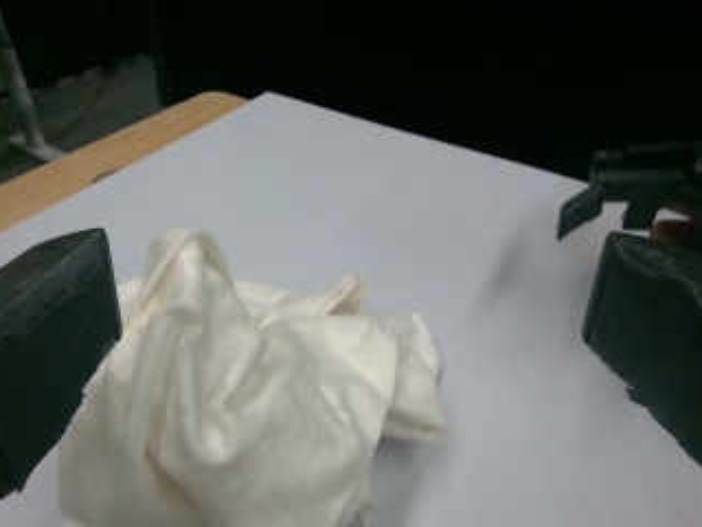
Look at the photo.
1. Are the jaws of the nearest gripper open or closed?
The jaws are wide open.
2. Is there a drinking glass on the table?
No, there isn't.
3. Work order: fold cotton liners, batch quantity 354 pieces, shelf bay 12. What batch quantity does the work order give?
354 pieces
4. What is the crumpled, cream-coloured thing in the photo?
It is a piece of cloth, bunched up in a heap.
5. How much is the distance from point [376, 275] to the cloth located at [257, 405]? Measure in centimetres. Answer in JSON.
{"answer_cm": 22.1}
